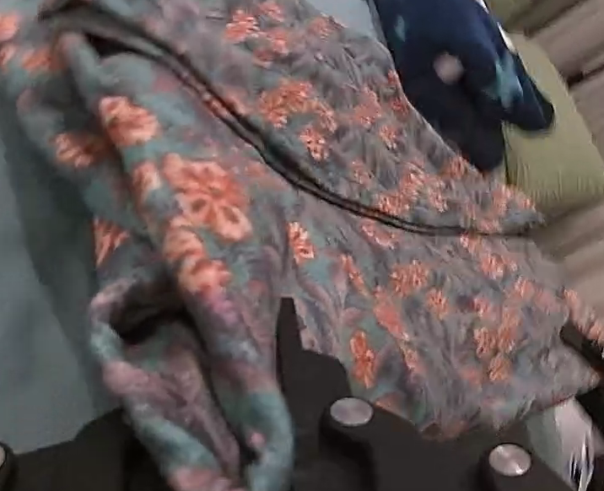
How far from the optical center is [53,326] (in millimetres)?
144

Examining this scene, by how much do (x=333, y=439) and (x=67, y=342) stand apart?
9.9 cm

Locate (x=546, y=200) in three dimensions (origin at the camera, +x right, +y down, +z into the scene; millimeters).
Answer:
(613, -97, 1197)

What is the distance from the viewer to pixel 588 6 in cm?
138.4

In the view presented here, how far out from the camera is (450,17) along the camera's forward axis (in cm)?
42.9

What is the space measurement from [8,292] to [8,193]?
0.033 metres

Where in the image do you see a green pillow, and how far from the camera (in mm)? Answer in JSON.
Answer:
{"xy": [554, 149], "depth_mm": 1186}

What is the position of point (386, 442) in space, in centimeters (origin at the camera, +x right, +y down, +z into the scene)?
(1.4, 3.2, 7.9)

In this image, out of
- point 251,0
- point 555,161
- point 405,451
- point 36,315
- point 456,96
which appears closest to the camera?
point 405,451

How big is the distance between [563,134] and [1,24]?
133.5 cm

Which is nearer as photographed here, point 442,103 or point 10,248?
point 10,248

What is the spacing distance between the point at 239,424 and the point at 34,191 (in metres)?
0.116

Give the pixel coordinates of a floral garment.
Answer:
(267, 158)

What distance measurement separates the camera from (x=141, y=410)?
78 mm

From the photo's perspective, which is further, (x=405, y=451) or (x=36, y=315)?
(x=36, y=315)

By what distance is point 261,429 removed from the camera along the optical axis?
0.261 feet

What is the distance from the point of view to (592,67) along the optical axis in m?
1.374

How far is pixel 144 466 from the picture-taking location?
7.7 centimetres

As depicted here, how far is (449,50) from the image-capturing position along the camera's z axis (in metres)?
0.429

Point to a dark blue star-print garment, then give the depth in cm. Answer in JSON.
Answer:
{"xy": [444, 31], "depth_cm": 42.6}
